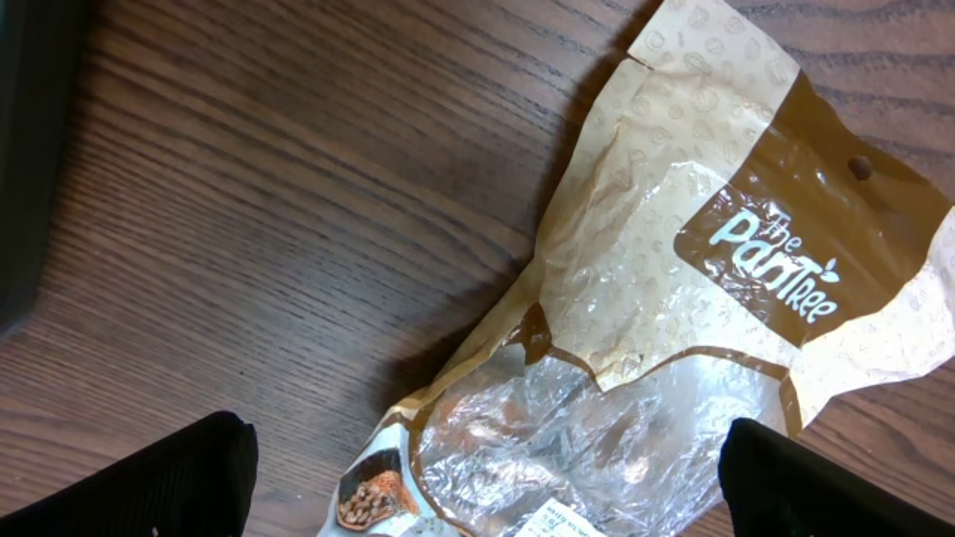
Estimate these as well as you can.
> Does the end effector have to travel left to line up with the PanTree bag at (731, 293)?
no
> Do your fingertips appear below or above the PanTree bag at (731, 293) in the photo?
below
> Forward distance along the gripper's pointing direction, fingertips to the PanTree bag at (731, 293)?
around 2.3 in
